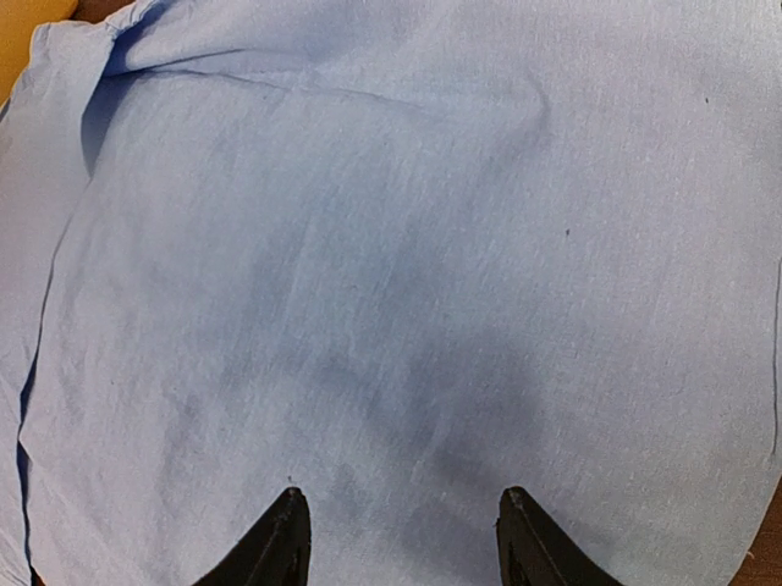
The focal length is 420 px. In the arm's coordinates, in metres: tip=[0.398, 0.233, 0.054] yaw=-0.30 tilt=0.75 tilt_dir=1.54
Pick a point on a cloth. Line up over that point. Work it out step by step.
Cloth: pixel (400, 259)
Spot straight below the gripper: (427, 490)
Error right in the image ≈ -0.007 m
Error up in the image ≈ 0.076 m
Image right, in the arm's axes = (cos(yaw), sin(yaw)) = (cos(-0.30), sin(-0.30)) = (0.955, -0.296)
Image up, in the arm's axes = (-sin(yaw), cos(yaw)) = (0.296, 0.955)
Move = error right · image right + error up · image up = -0.007 · (0.955, -0.296) + 0.076 · (0.296, 0.955) = (0.016, 0.075) m
New position = tip + move = (0.398, 0.233) + (0.016, 0.075) = (0.414, 0.308) m
Distance to move = √(0.016² + 0.075²) = 0.077 m
Lined up before the move (within 0.02 m)? 0.077 ≥ 0.02, so no
